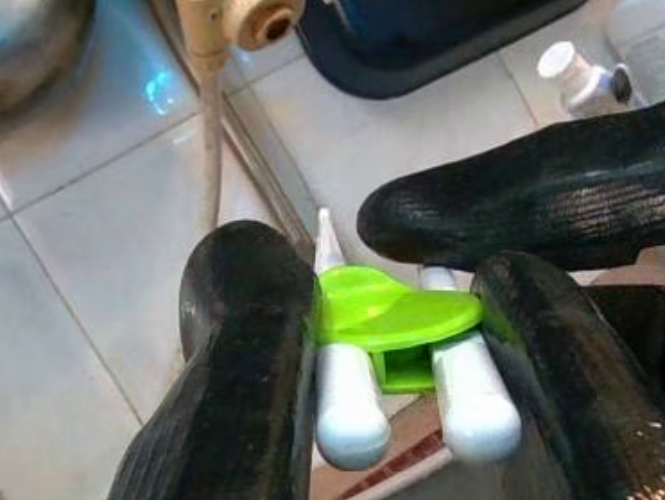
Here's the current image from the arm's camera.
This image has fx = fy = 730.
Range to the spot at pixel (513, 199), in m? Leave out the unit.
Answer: 0.135
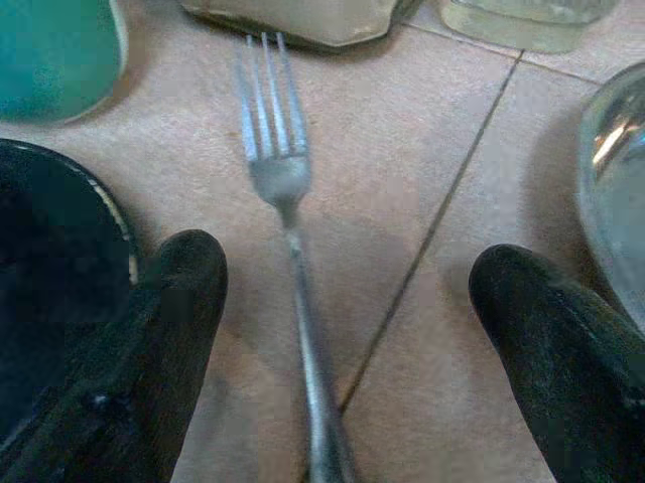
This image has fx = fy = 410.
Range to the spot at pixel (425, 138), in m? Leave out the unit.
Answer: 0.155
